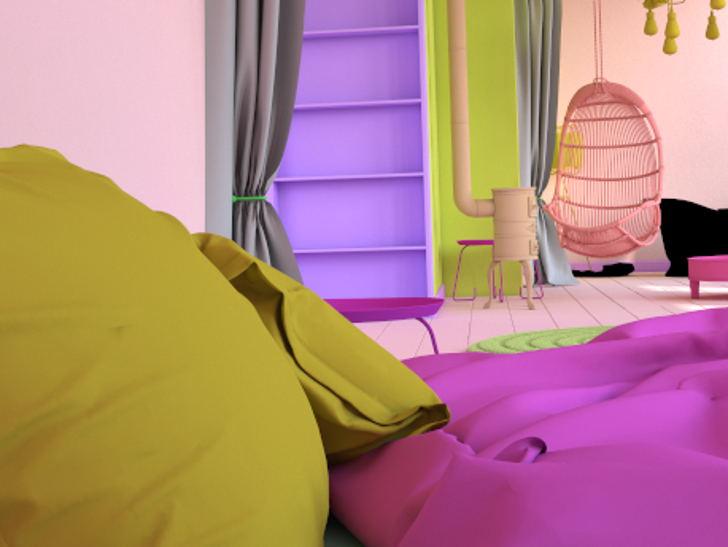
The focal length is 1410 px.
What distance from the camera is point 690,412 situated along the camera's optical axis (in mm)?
2116

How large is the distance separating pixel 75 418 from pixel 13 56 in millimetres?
1389

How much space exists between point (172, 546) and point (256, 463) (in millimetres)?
160

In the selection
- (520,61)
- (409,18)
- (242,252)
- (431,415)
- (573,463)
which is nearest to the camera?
(573,463)

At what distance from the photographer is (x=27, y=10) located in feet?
8.77

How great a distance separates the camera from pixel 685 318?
9.34 ft

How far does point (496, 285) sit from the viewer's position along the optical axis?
36.8ft

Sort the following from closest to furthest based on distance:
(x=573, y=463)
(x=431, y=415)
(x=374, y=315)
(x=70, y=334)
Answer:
(x=70, y=334), (x=573, y=463), (x=431, y=415), (x=374, y=315)

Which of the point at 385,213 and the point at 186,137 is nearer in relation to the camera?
the point at 186,137

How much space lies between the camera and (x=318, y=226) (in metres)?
9.35

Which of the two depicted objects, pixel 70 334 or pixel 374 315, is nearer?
pixel 70 334

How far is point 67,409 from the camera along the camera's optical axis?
4.47 ft

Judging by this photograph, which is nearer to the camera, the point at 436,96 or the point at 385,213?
the point at 385,213

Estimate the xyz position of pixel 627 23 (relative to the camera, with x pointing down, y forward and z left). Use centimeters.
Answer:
(-251, 1425, -262)

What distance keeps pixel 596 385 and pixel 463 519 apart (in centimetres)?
104

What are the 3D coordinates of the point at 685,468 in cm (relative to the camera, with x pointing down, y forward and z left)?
(20, 152, -34)

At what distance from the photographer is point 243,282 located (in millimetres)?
2088

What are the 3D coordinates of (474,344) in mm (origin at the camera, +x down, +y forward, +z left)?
(339, 6873, -529)

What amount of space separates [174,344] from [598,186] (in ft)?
43.1

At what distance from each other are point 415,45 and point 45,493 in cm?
811

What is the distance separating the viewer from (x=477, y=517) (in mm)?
1509

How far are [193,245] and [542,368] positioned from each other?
90 cm

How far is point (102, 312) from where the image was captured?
144cm
